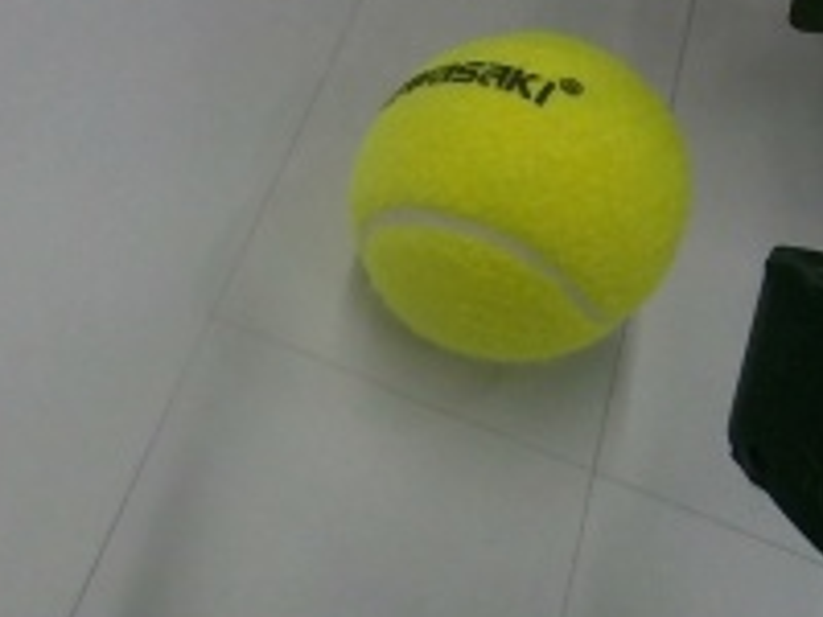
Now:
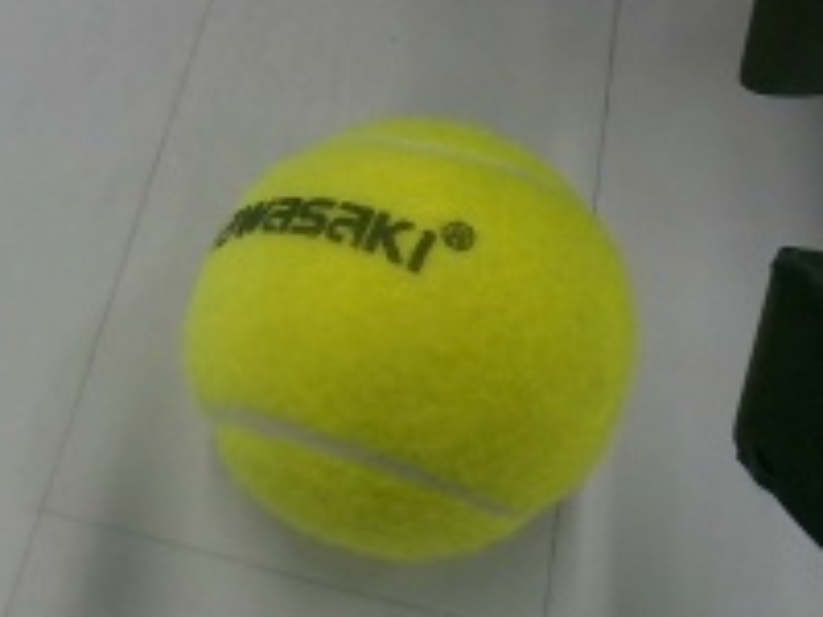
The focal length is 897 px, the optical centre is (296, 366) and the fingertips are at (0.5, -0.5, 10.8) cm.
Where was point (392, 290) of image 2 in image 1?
[522, 115]
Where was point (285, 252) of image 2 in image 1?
[446, 94]
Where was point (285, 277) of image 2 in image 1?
[445, 109]
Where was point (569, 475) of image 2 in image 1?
[634, 281]
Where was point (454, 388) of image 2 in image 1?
[561, 185]
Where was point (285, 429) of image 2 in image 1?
[432, 214]
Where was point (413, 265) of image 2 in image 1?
[538, 100]
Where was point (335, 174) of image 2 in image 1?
[484, 50]
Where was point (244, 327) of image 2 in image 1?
[410, 144]
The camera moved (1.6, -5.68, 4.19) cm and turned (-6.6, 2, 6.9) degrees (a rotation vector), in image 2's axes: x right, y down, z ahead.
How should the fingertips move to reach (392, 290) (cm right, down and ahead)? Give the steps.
In image 1: (522, 115)
Lens distortion: small
With the camera's turn undone = (522, 115) rotated by (6.6, -2, -6.9) degrees = (459, -23)
Parallax in y = -23 - 290 = -313 px
Pixels from centre = -23 - 366 = -389 px
Depth = (focal length * move down - pixels from centre * move ahead) / parallax = (897 * (-5.68) - (-389) * 4.19) / (-313) = (-5094.96 - (-1629.91)) / (-313) = -3465.05 / (-313) = 11.1 cm
Right of the camera = (x - centre x) * depth / focal length = (392 - 296) * 11.1 / 897 = 1.2 cm
Down from the camera = (y - centre y) * depth / focal length = (290 - 366) * 11.1 / 897 = -0.9 cm
From the fingertips = (right, down, depth) - fingertips = (1.2, -0.9, 11.1) - (0.5, -0.5, 10.8) = (0.7, -0.4, 0.3) cm
Between the fingers? yes
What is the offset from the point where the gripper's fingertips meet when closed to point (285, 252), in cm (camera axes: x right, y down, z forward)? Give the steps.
In image 1: (446, 94)
Lens distortion: small
With the camera's turn undone = (446, 94) rotated by (6.6, -2, -6.9) degrees = (379, -37)
Parallax in y = -37 - 252 = -289 px
Pixels from centre = -37 - 366 = -403 px
Depth = (focal length * move down - pixels from centre * move ahead) / parallax = (897 * (-5.68) - (-403) * 4.19) / (-289) = (-5094.96 - (-1688.57)) / (-289) = -3406.39 / (-289) = 11.8 cm
Right of the camera = (x - centre x) * depth / focal length = (285 - 296) * 11.8 / 897 = -0.1 cm
Down from the camera = (y - centre y) * depth / focal length = (252 - 366) * 11.8 / 897 = -1.5 cm
From the fingertips = (right, down, depth) - fingertips = (-0.1, -1.5, 11.8) - (0.5, -0.5, 10.8) = (-0.6, -1.0, 1.0) cm
Between the fingers? maybe
